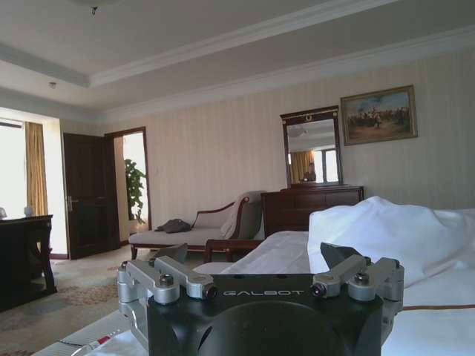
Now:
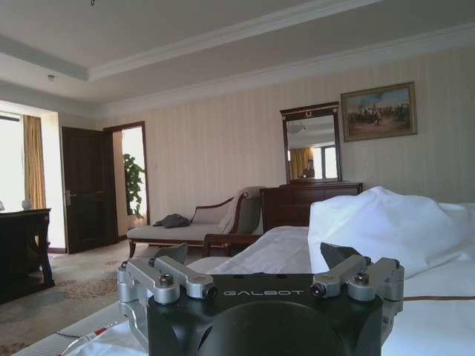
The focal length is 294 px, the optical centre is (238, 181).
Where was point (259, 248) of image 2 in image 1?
[260, 254]
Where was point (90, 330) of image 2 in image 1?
[94, 338]
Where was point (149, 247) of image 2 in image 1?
[151, 252]
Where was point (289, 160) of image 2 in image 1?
[289, 164]
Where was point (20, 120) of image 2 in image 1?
[22, 127]
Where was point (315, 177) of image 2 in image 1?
[316, 181]
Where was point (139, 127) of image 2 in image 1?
[140, 133]
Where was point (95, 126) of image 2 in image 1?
[96, 132]
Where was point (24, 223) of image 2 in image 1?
[25, 230]
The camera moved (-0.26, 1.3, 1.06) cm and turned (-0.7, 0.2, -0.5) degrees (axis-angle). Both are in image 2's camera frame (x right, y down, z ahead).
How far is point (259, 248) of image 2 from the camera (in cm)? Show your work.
In image 1: (260, 254)
Lens distortion: small
With the camera's turn undone = (260, 254) rotated by (0.7, -0.2, 0.5) degrees = (258, 250)
Parallax in y = 250 - 248 = 2 px, too small to triangulate
Estimated depth ≈ 147.4 cm
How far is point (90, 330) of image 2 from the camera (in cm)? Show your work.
In image 1: (94, 338)
Lens distortion: small
With the camera's turn undone = (94, 338) rotated by (0.7, -0.2, 0.5) degrees = (92, 332)
Parallax in x = 92 - 90 = 2 px, too small to triangulate
Estimated depth ≈ 106.6 cm
